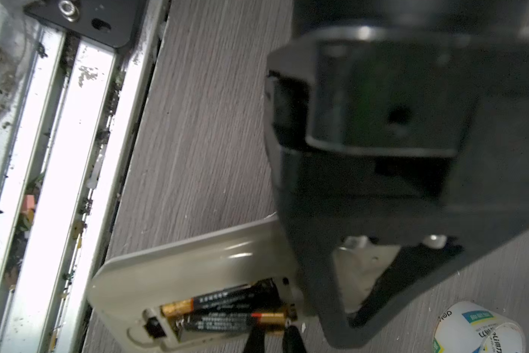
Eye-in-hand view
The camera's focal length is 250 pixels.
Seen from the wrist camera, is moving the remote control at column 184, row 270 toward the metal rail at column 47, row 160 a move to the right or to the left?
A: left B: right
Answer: A
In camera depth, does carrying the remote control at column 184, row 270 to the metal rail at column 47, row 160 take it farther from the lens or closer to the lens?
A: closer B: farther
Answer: B
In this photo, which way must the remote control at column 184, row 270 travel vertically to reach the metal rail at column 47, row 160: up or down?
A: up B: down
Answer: A
